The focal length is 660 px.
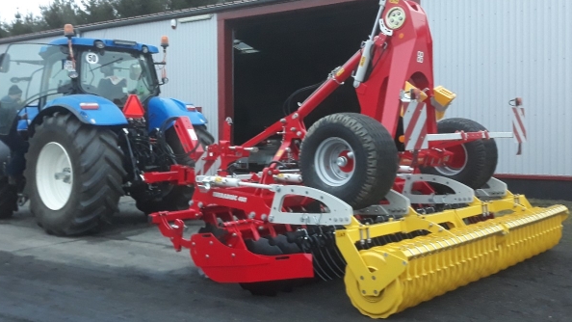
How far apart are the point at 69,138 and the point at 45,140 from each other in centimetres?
51

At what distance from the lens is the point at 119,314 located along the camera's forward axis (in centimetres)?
458

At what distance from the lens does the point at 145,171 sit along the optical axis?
25.2 feet

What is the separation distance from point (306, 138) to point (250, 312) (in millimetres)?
1381

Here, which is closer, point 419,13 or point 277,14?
point 419,13

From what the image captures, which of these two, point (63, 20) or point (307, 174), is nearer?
point (307, 174)

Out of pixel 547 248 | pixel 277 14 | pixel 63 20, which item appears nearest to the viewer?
pixel 547 248

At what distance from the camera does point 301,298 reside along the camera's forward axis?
499 cm

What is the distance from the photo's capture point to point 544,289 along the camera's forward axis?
203 inches

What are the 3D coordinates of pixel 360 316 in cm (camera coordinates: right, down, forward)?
(50, 104, 446)

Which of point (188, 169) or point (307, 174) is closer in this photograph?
point (307, 174)

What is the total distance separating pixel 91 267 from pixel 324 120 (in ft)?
8.64

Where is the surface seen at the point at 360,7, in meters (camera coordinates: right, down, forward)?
(1.47, -3.03, 13.00)

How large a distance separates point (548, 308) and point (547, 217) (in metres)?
1.56

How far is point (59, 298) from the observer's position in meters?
5.00

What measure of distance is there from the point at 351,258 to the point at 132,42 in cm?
516

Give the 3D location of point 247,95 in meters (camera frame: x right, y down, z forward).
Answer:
(-1.17, -1.99, 20.14)

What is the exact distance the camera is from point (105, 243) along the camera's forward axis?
7.15 meters

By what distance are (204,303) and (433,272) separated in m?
1.67

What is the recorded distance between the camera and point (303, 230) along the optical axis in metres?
5.02

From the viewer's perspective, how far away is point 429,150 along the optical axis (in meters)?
5.81

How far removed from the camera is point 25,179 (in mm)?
7982

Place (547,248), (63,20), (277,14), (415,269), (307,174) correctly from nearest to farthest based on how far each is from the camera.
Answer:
(415,269), (307,174), (547,248), (277,14), (63,20)
